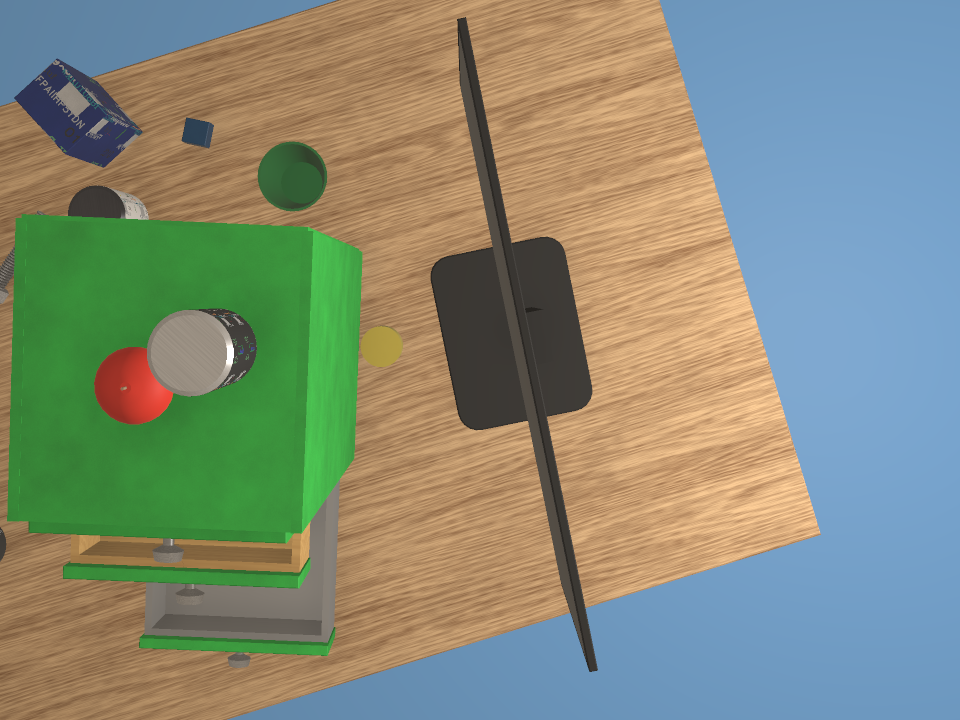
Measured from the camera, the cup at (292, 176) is 1.67 m away.
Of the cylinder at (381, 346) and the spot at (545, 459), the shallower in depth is the spot at (545, 459).
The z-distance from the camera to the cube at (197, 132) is 1.64 m.
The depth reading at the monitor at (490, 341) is 1.68 m.
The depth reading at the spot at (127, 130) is 1.61 m.
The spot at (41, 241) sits 1.14 m from the camera.
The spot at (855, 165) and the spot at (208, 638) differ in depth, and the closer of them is the spot at (208, 638).
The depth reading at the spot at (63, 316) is 1.15 m.
